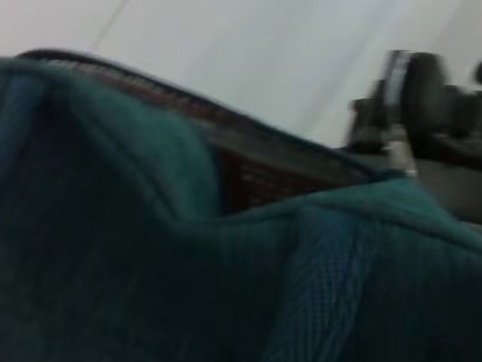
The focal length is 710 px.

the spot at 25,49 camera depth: 58.0 centimetres
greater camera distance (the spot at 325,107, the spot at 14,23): the spot at 325,107
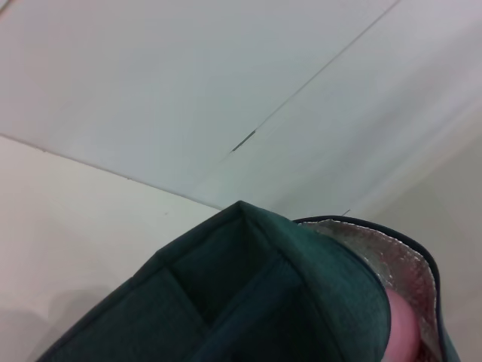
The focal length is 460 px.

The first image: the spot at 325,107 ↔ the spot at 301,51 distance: 26.3 centimetres
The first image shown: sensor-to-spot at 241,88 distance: 94.6 centimetres
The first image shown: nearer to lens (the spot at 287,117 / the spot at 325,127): the spot at 287,117
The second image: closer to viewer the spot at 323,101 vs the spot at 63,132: the spot at 63,132
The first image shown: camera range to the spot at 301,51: 103.8 centimetres
